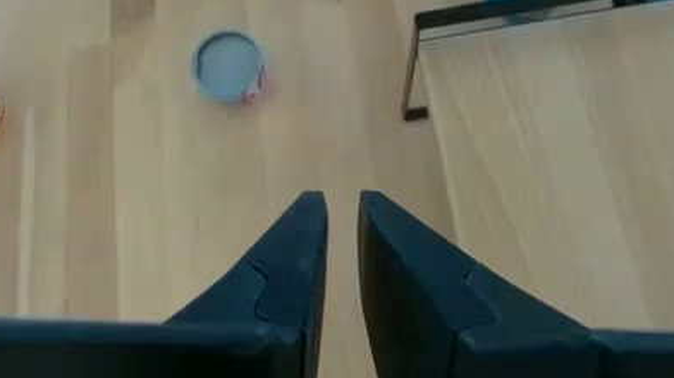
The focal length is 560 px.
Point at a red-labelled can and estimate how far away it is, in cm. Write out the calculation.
Position in the image: (227, 67)
Edges: (193, 67), (265, 67)
Size in pixels = 265 - 193 = 72 px
Real size ≈ 6.7 cm
Distance from the camera = focal length · real size / size in pixels = 560 · 6.7 / 72 = 52.1 cm
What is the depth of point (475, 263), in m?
0.07
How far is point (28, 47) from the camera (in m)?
0.57
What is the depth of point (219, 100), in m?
0.50
